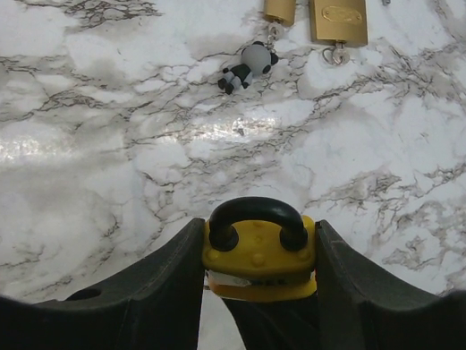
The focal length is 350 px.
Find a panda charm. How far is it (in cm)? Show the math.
Pixel: (258, 58)
Edge pixels: (225, 90), (268, 48)
Size in the image = √((268 − 225)² + (90 − 48)²) = 60 px
Real size ≈ 5.4 cm
Depth = focal length × real size / size in the image = 350 × 5.4 / 60 = 31.5 cm
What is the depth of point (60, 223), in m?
0.261
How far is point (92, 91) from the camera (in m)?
0.268
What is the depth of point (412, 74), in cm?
42.3
